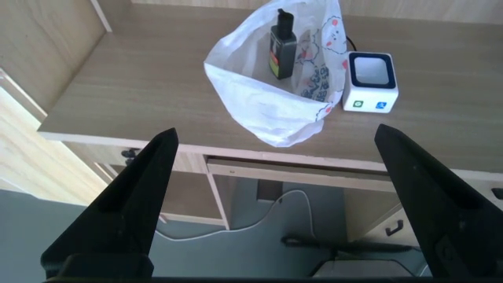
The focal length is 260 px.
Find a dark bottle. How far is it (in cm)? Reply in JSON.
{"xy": [284, 39], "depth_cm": 51.0}
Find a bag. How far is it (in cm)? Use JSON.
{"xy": [280, 108], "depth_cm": 43.5}
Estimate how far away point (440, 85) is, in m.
0.578
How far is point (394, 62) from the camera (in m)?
0.619
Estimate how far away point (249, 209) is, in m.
1.148
